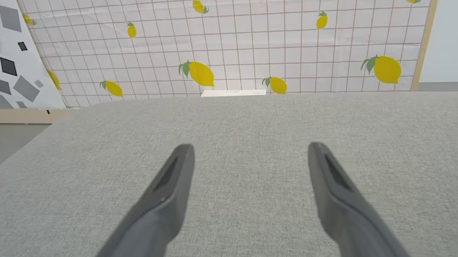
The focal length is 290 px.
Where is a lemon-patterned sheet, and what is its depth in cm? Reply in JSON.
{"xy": [173, 13], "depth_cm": 87.9}
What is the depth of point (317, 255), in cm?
20.2
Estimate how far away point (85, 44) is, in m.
0.984
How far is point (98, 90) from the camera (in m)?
1.083
